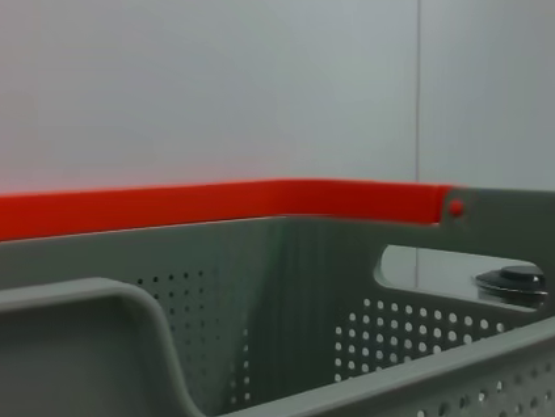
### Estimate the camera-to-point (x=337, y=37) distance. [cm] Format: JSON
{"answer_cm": 57.7}

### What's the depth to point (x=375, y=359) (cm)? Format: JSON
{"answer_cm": 48.2}

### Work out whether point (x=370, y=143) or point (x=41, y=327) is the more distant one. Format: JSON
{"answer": "point (x=370, y=143)"}

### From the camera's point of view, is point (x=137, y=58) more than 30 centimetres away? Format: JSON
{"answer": true}

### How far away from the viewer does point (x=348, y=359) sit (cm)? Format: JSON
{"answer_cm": 49.5}

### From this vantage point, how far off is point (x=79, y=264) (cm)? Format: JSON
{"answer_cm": 43.2}

